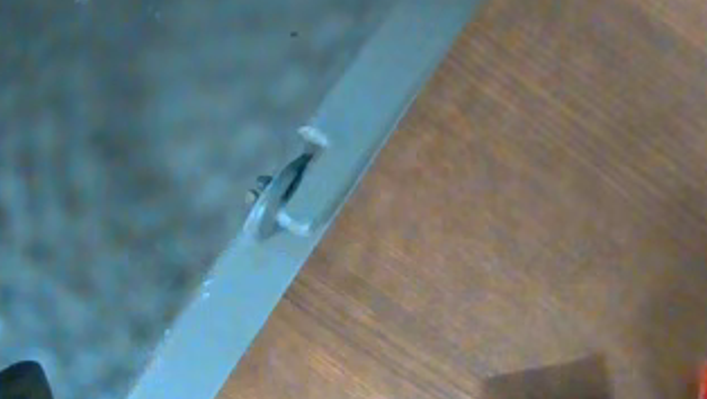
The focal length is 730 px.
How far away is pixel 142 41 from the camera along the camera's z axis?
0.419 metres

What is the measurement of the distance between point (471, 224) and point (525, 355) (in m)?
0.083

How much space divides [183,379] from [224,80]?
0.894ft

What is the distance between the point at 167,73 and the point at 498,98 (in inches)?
7.62

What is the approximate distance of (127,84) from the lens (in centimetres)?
42.0

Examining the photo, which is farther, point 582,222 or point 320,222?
point 582,222

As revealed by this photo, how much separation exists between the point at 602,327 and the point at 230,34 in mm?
275

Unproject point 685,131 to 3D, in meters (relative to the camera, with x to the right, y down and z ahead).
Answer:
(0.203, -0.041, 0.428)

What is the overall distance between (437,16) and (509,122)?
28.9 centimetres

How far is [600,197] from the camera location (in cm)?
43.0

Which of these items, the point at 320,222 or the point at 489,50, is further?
the point at 489,50

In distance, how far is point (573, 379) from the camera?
429 mm

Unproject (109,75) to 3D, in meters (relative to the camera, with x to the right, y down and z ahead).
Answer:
(-0.136, -0.070, 0.420)

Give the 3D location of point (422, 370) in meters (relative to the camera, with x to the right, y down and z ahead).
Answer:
(0.041, 0.100, 0.436)

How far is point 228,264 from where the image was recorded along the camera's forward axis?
0.551 ft

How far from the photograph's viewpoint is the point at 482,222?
43.5cm

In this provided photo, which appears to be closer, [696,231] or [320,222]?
[320,222]

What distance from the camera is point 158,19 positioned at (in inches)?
16.48

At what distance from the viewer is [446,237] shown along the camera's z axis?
1.433 feet

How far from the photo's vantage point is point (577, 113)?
433 mm

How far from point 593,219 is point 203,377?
1.043 feet
